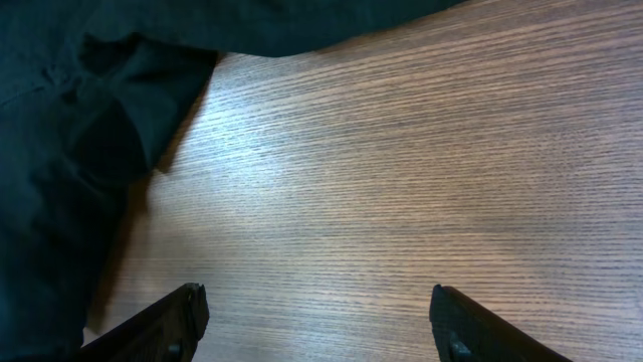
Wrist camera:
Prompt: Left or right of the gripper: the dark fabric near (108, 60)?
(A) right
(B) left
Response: (B) left

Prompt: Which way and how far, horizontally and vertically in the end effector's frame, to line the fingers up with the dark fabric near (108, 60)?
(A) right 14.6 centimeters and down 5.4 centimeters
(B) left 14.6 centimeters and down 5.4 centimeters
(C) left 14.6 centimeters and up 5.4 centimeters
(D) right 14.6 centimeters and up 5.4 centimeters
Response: (C) left 14.6 centimeters and up 5.4 centimeters

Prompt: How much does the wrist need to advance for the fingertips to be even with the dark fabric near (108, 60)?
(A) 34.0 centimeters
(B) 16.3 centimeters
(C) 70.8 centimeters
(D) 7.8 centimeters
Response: (B) 16.3 centimeters

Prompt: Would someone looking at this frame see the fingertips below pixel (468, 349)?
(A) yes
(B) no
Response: (B) no

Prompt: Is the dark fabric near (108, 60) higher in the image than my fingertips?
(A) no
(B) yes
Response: (B) yes

